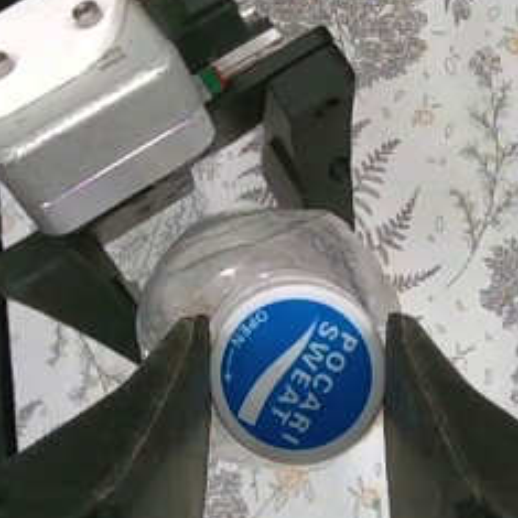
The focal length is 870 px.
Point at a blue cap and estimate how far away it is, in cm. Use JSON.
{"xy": [296, 353], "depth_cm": 13.7}
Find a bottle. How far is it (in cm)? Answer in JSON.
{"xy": [296, 298], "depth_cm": 13.6}
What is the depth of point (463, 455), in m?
0.086
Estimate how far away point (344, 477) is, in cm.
42.9
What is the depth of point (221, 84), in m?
0.232
